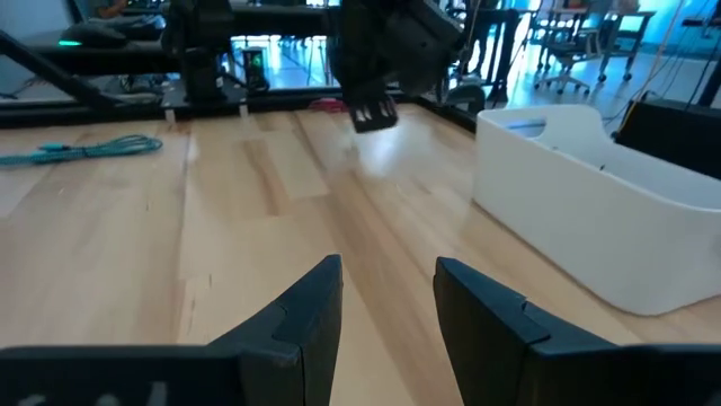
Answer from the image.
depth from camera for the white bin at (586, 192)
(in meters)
0.234 m.
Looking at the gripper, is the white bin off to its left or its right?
Right.
